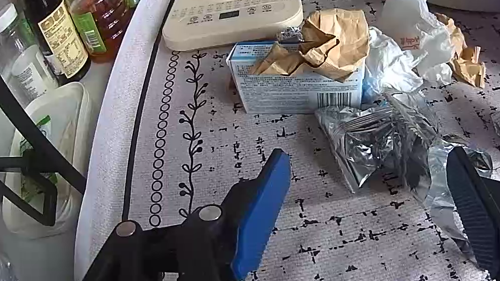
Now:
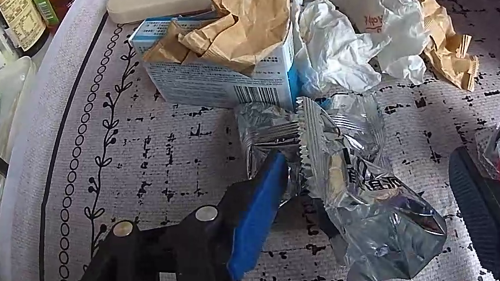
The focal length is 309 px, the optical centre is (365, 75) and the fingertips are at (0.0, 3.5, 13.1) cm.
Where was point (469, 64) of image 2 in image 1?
[479, 68]
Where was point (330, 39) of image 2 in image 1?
[384, 55]
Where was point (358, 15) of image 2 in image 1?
[398, 37]
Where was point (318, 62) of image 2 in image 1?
[377, 72]
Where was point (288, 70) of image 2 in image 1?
[362, 78]
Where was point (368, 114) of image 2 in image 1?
[418, 107]
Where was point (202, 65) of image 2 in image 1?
[297, 78]
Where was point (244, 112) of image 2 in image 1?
[326, 113]
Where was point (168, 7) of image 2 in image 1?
[225, 37]
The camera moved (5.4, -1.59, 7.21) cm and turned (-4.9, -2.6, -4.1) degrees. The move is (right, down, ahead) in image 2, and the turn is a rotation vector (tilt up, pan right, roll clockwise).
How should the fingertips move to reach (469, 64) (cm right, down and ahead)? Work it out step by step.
Same point in image 1: (479, 68)
Lens distortion: too large to triangulate
Depth ≈ 23.0 cm
Right of the camera ≈ 8.0 cm
Down from the camera ≈ -0.9 cm
From the fingertips = (right, down, depth) − fingertips = (8.0, -0.9, 23.0) − (0.0, 3.5, 13.1) = (8.0, -4.4, 9.9) cm
Between the fingers? no
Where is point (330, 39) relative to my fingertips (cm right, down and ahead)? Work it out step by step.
Same point in image 1: (384, 55)
Lens distortion: small
Without the rotation = (384, 55) rotated by (4.9, 2.6, 4.1) degrees = (401, 30)
Shift in x = 401 − 330 = 71 px
Pixels from centre = 401 − 365 = 36 px
Depth = (focal length × move right − pixels from centre × move ahead) / shift = (309 × 5.4 − 36 × 7.21) / 71 = (1668.6 − 259.56) / 71 = 1409.04 / 71 = 19.8 cm
Right of the camera = (x − centre x) × depth / focal length = (330 − 365) × 19.8 / 309 = -2.2 cm
Down from the camera = (y − centre y) × depth / focal length = (39 − 75) × 19.8 / 309 = -2.3 cm
From the fingertips = (right, down, depth) − fingertips = (-2.2, -2.3, 19.8) − (0.0, 3.5, 13.1) = (-2.2, -5.8, 6.7) cm
Between the fingers? no
